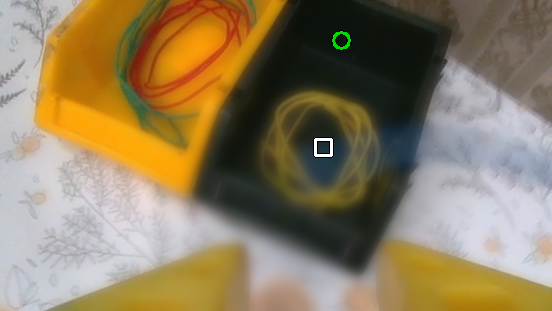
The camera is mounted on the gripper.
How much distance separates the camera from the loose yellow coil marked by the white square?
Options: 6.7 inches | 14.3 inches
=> 14.3 inches
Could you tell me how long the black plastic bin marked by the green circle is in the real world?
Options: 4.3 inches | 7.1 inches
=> 7.1 inches
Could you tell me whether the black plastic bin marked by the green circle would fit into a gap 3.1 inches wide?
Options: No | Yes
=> No
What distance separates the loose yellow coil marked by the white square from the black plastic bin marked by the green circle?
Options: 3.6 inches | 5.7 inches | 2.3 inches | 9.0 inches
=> 3.6 inches
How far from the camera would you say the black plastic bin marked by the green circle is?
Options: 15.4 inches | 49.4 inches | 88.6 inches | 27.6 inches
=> 15.4 inches
